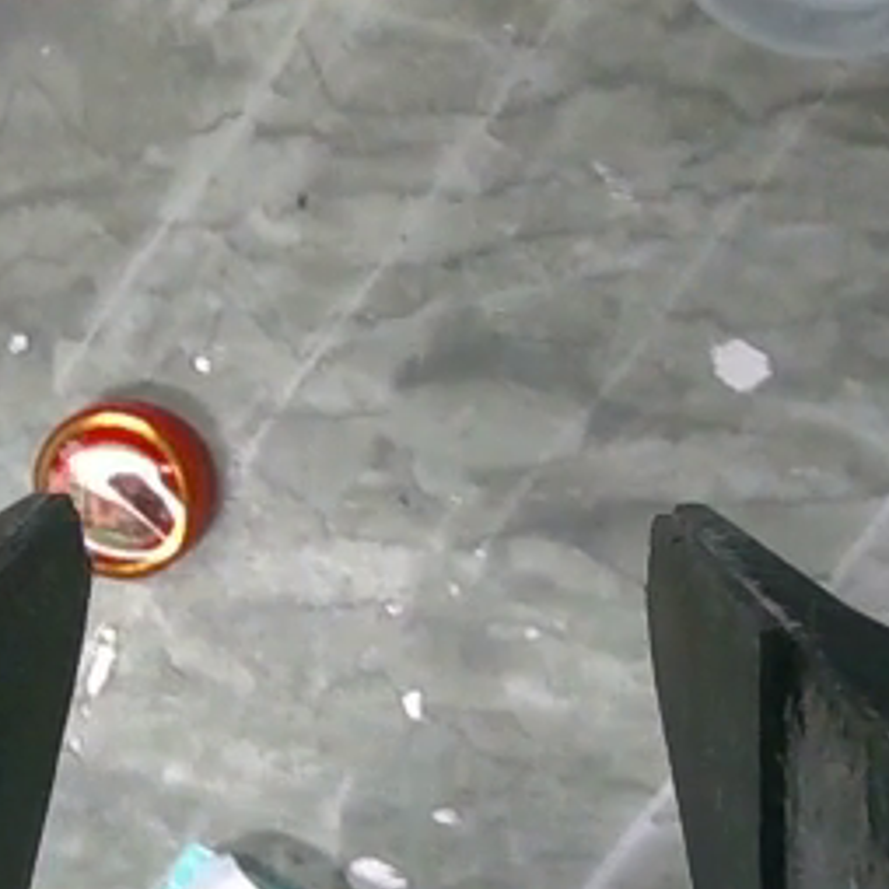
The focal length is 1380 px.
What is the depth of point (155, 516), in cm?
19.7
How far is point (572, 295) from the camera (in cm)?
18.9
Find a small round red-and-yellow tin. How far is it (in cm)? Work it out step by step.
Location: (131, 463)
Edges: (81, 409), (184, 551)
Size in pixels = √((184 - 81)² + (551 - 409)²) = 175 px
Physical size ≈ 2.5 cm
Distance from the camera = focal length × physical size / size in pixels = 1380 × 2.5 / 175 = 19.7 cm
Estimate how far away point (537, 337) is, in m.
0.19
